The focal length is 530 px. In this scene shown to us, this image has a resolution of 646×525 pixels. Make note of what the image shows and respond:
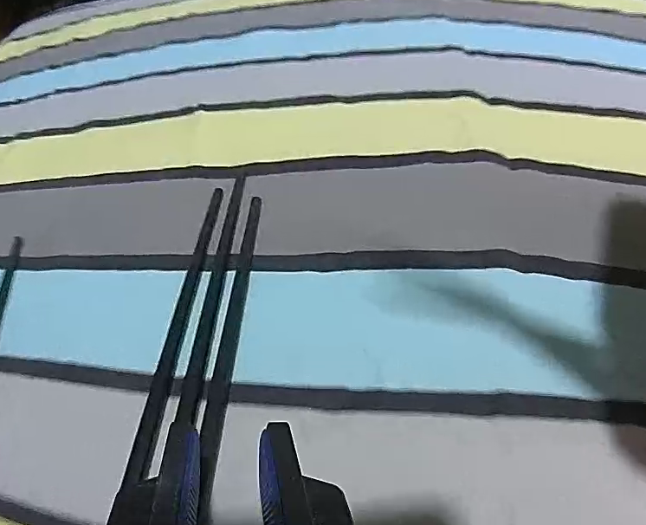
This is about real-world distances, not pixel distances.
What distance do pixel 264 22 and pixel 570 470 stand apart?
32.2cm

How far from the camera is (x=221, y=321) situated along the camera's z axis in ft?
0.555

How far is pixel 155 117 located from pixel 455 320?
0.193m

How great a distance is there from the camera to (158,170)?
0.232 metres

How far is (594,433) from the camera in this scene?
5.06 inches

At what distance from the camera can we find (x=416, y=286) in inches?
6.67

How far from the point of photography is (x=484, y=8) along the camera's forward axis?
32.0 cm

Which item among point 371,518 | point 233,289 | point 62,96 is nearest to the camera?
point 371,518

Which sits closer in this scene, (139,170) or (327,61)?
(139,170)

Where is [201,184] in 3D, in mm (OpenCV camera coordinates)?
(-51, -34, 220)

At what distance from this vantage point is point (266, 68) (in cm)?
28.6

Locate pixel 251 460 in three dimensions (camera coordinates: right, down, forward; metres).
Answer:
(-0.018, 0.053, 0.135)

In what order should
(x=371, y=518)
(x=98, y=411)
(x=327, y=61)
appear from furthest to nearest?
1. (x=327, y=61)
2. (x=98, y=411)
3. (x=371, y=518)

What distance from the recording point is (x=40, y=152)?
0.265 metres

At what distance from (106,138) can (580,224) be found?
22.9 cm

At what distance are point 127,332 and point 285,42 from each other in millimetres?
215

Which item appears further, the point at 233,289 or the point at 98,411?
the point at 233,289

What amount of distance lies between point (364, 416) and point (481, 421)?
3.3 cm

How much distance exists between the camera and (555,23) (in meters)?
0.300

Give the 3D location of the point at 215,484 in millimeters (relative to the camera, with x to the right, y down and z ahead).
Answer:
(-27, 59, 131)

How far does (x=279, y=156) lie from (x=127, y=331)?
0.099 m

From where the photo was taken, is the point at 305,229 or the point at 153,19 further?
the point at 153,19

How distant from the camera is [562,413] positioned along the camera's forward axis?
0.134 m
